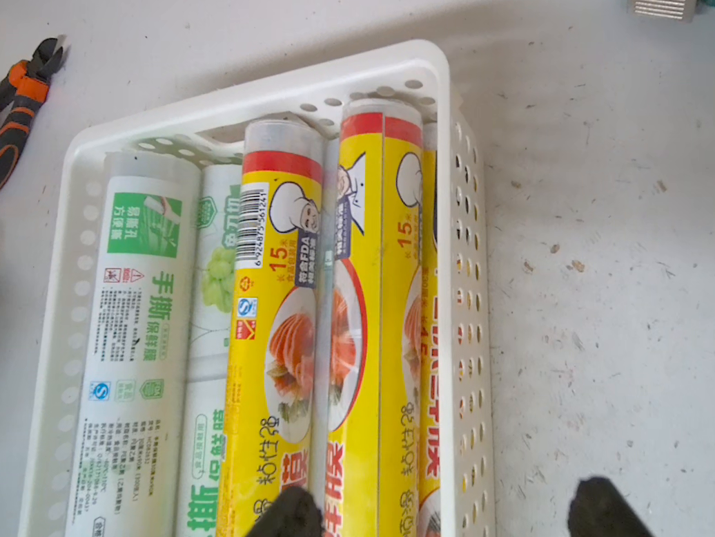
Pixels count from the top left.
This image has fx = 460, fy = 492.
Question: Depth-wise, the point at (685, 171) or the point at (193, 426): which comes first?
Answer: point at (685, 171)

Question: Depth-wise, the point at (361, 246) or the point at (216, 456): which comes first?
Answer: point at (361, 246)

Question: Depth-wise, the point at (646, 384) or the point at (88, 142): which comes first?
Answer: point at (646, 384)

Question: How far away does the point at (15, 355) sit from the point where this was shot? I need it in cm. Roughly is fine. Digits only.
Answer: 45

